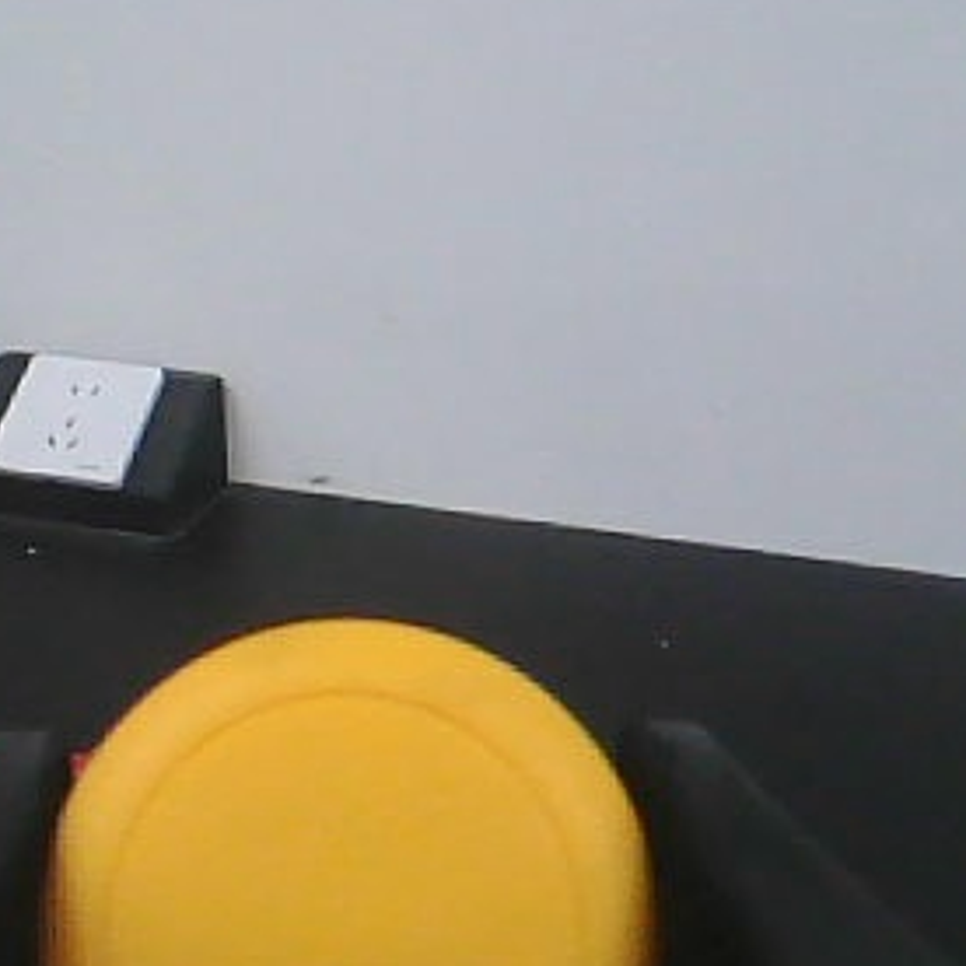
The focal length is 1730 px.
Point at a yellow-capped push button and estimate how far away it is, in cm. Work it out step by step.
Pixel: (351, 953)
Edge pixels: (43, 957), (656, 957)
Size in pixels = 656 - 43 = 613 px
True size ≈ 3.5 cm
Depth = focal length * true size / size in pixels = 1730 * 3.5 / 613 = 9.9 cm
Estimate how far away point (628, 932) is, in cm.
9.7
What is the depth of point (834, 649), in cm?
85.3
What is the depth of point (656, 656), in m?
0.844
